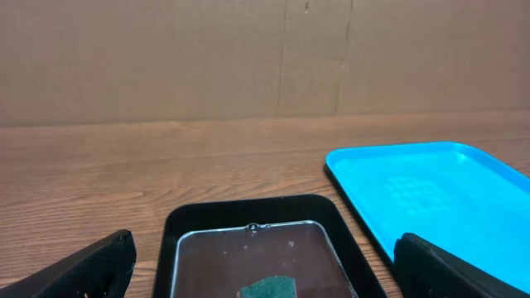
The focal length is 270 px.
Query: Approach-axis distance from fingertips to the tray at x=299, y=220, please.
A: 19.3 cm B: 12.9 cm C: 8.6 cm
Result: A
Query: Is the gripper more to the left than the tray at x=299, y=220 is?
A: Yes B: No
Result: A
